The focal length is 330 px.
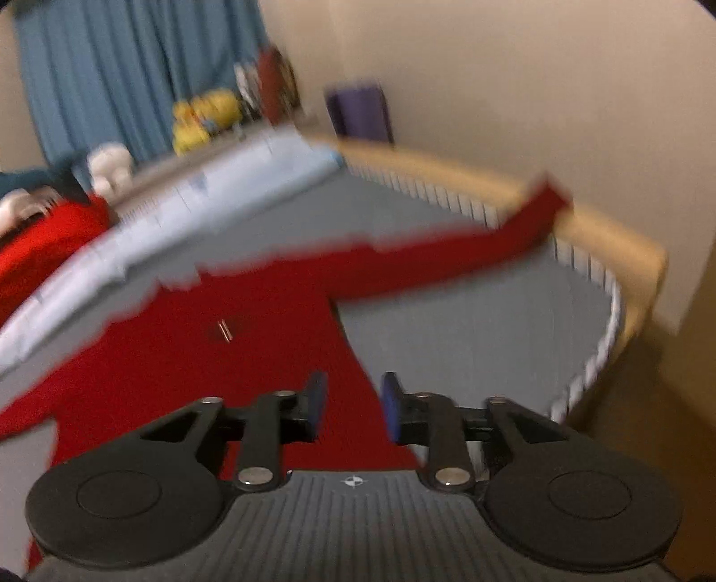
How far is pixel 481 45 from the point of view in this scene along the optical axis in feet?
2.361

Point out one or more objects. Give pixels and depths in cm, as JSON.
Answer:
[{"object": "wooden rail", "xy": [603, 228], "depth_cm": 41.5}]

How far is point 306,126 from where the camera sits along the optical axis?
1.463 m

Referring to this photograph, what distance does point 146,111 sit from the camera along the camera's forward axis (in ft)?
5.186

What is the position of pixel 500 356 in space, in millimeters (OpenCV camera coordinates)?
(162, 62, 344)

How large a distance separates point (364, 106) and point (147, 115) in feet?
4.732

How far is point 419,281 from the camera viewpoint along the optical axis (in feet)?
1.507

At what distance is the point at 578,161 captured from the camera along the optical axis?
67.4 cm

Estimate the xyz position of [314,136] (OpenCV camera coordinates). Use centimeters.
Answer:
(-19.0, -78.9, 148.7)

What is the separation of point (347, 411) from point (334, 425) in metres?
0.020

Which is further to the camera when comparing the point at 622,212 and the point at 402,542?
the point at 622,212

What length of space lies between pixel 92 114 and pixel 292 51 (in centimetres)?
137.6

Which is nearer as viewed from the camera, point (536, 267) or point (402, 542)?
point (402, 542)

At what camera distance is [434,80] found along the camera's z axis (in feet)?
3.181

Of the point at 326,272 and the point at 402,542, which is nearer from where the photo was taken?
the point at 402,542

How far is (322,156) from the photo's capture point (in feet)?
3.254

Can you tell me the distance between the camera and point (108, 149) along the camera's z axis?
45.97 inches

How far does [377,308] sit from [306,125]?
1.345 metres
